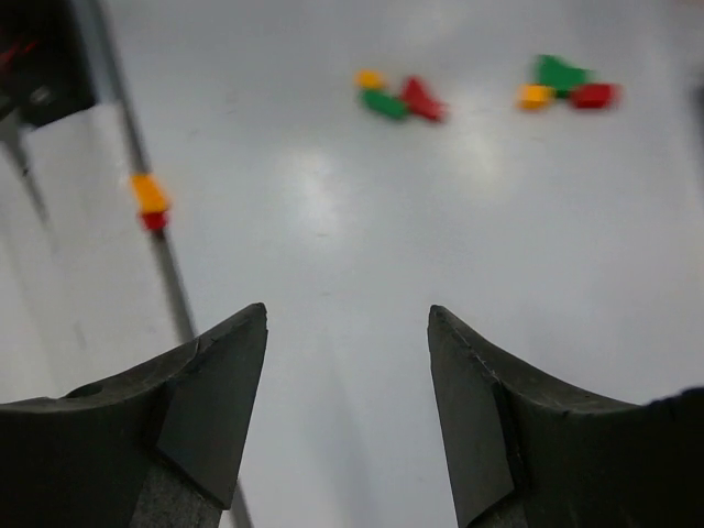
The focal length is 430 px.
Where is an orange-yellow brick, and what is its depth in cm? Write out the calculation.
Pixel: (152, 200)
Edge pixels: (144, 173), (156, 212)
Apparent size = √((156 − 144)² + (212 − 173)²) = 41 px
Real size ≈ 3.3 cm
Distance = focal length × real size ÷ apparent size = 430 × 3.3 ÷ 41 = 34.6 cm
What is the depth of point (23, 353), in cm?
37.5
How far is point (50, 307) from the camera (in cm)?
36.4
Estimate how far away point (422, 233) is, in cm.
29.9
